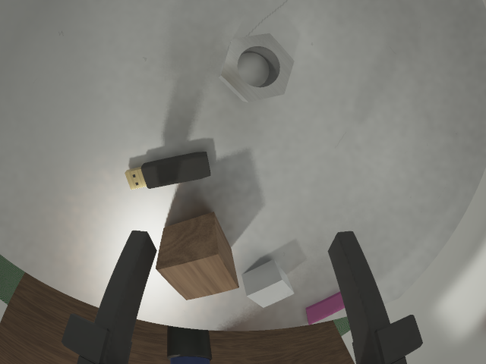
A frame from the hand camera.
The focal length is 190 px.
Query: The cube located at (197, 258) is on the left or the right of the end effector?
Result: left
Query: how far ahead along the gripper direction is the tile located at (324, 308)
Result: 3.2 centimeters
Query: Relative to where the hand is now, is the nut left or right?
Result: right
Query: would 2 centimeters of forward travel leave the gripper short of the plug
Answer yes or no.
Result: yes
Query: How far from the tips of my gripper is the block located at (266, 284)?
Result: 8.2 centimeters
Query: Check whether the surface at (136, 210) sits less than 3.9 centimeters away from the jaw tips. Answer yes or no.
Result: no
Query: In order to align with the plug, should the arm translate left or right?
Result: left
